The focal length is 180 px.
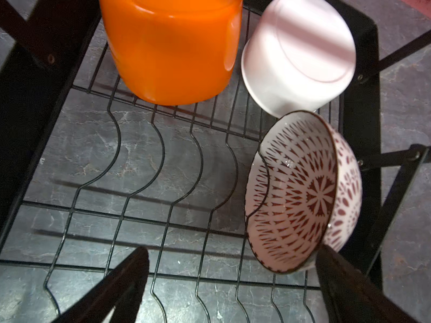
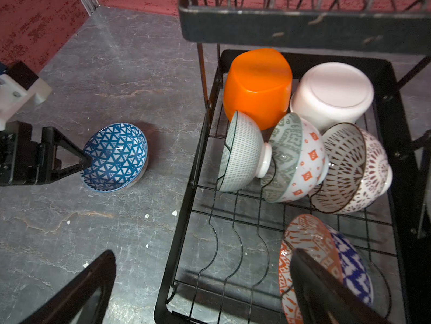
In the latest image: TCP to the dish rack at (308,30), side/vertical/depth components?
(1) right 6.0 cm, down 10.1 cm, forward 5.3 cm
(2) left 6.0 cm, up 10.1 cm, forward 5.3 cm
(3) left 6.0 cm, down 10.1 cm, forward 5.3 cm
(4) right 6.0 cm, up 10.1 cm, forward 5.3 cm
(4) right 6.0 cm, up 10.1 cm, forward 5.3 cm
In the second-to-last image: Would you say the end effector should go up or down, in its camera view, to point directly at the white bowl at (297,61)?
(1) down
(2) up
(2) up
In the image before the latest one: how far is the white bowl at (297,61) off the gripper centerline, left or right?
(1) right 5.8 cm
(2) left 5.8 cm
(1) right 5.8 cm
